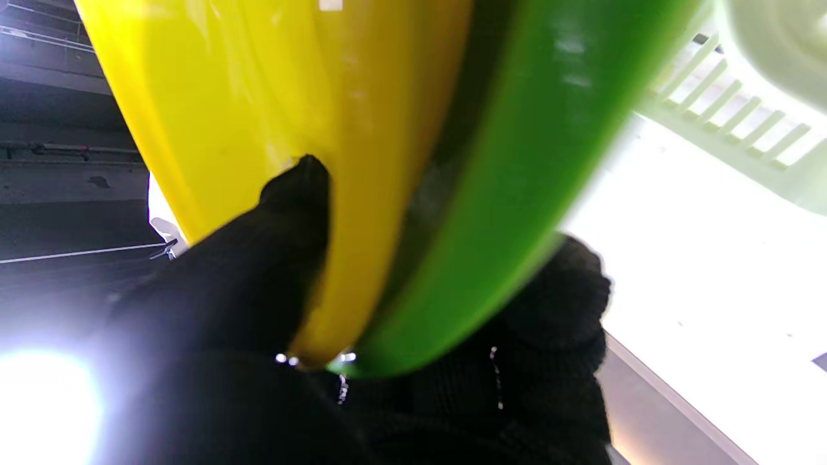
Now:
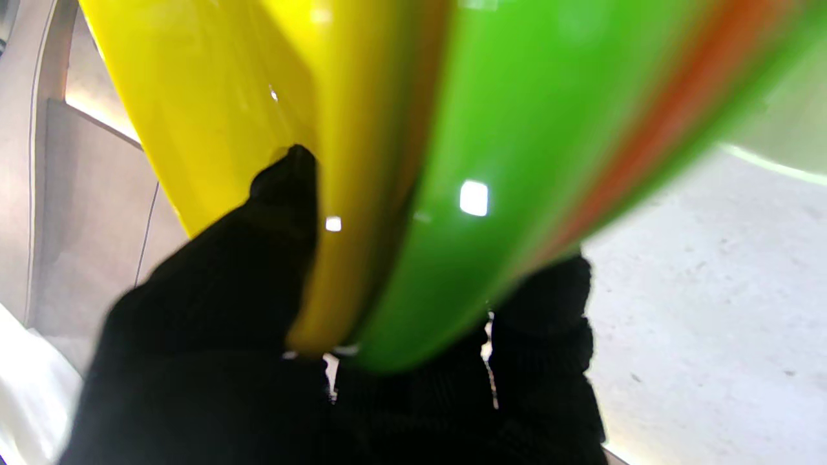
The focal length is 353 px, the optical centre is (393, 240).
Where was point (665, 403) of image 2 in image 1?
[696, 339]
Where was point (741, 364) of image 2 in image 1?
[753, 319]
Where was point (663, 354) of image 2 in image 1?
[701, 307]
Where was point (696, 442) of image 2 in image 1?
[711, 367]
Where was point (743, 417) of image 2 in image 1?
[747, 354]
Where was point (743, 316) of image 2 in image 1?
[762, 289]
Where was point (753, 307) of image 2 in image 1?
[769, 284]
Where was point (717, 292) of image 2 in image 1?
[747, 271]
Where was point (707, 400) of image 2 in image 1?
[725, 340]
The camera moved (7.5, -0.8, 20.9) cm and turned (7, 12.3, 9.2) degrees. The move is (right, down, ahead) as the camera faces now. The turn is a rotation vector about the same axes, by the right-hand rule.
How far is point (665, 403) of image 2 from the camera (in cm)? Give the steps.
In image 1: (696, 339)
Lens distortion: small
Corrected for the turn = (696, 339) rotated by (-7, -12.3, -9.2) degrees = (603, 330)
Parallax in y = 330 - 403 = -73 px
Pixels from centre = 330 - 240 = 90 px
Depth = (focal length × move down - pixels from centre × move ahead) / parallax = (353 × (-0.8) - 90 × 20.9) / (-73) = (-282.4 - 1881) / (-73) = -2163.4 / (-73) = 29.6 cm
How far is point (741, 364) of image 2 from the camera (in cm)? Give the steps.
In image 1: (753, 319)
Lens distortion: small
Corrected for the turn = (753, 319) rotated by (-7, -12.3, -9.2) degrees = (640, 303)
Parallax in x = 640 - 741 = -101 px
Pixels from centre = 640 - 393 = 247 px
Depth = (focal length × move right - pixels from centre × move ahead) / parallax = (353 × 7.5 - 247 × 20.9) / (-101) = (2647.5 - 5162.3) / (-101) = -2514.8 / (-101) = 24.9 cm
